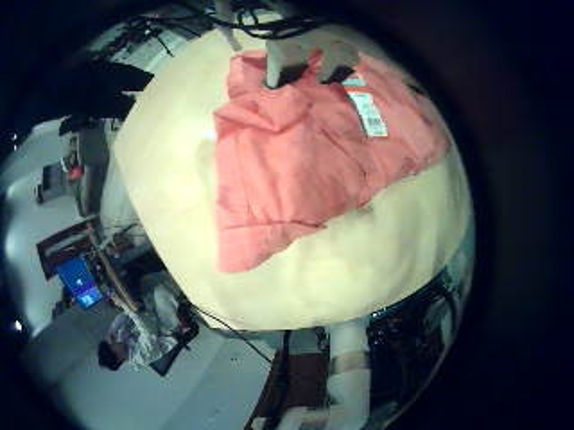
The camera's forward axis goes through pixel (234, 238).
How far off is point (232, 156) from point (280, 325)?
0.363 metres

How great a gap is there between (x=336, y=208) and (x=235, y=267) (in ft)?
0.360

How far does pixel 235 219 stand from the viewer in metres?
0.110

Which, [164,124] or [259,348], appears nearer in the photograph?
[164,124]

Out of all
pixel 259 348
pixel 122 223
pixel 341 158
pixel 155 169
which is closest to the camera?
pixel 341 158

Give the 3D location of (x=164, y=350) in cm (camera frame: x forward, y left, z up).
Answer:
(91.6, 65.5, -104.4)

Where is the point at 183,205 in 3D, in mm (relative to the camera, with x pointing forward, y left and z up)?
(268, 107, 70)

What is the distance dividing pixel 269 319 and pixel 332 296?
0.161 metres

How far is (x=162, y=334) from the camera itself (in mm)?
945

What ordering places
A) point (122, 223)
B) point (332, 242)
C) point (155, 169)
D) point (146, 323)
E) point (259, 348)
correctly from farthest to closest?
point (122, 223) > point (259, 348) > point (146, 323) > point (155, 169) > point (332, 242)

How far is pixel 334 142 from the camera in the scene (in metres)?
0.095

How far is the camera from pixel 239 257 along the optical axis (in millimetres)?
112

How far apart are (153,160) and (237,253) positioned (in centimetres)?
31.4

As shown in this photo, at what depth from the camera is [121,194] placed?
67.54 inches

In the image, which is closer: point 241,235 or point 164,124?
point 241,235

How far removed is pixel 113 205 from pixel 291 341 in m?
3.178

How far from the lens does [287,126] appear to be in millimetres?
100

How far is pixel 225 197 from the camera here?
0.390 feet

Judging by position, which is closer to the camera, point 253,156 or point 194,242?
point 253,156

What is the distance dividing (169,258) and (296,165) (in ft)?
1.247

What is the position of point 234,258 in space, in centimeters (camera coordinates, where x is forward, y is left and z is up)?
(11.4, 0.0, -1.8)

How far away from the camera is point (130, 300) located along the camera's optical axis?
0.740 meters

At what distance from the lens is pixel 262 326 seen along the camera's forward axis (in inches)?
12.43
